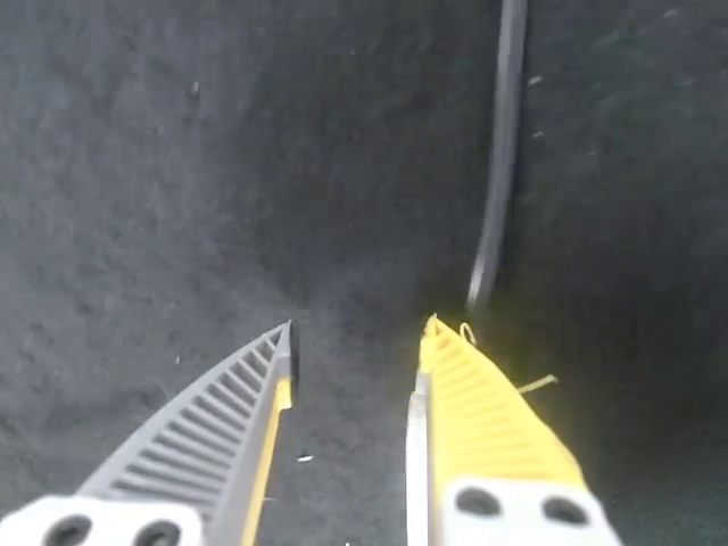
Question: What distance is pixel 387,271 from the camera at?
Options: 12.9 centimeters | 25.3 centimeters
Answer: 12.9 centimeters

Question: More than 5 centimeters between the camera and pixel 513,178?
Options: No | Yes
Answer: Yes

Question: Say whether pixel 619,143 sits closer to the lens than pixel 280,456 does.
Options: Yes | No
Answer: Yes

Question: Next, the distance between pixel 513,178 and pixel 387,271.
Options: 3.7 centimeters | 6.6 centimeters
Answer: 3.7 centimeters

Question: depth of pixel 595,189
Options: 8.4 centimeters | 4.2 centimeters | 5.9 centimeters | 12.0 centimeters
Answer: 12.0 centimeters

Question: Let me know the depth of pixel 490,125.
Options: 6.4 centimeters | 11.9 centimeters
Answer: 11.9 centimeters

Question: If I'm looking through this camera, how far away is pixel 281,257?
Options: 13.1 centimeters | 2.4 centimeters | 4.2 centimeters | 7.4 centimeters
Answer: 13.1 centimeters

